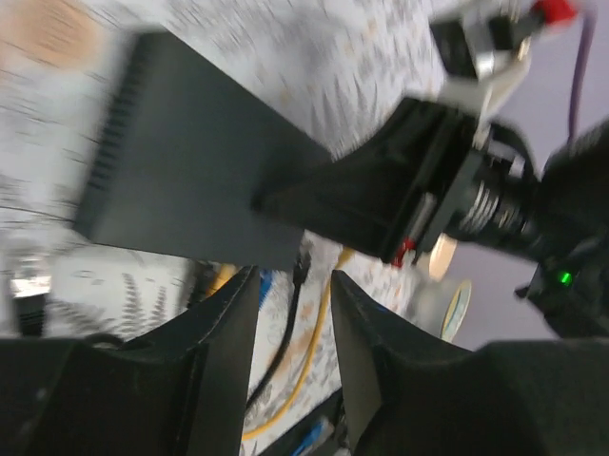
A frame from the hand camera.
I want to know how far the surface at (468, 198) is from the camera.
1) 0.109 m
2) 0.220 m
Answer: 2)
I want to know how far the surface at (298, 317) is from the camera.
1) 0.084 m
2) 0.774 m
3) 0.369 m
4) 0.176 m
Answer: 3)
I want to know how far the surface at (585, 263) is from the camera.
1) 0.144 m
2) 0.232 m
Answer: 2)
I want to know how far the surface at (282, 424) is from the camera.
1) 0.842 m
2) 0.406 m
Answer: 2)
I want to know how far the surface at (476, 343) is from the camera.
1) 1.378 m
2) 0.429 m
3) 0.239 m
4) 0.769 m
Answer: 4)
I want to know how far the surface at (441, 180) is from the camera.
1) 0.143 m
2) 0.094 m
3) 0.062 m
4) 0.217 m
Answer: 4)
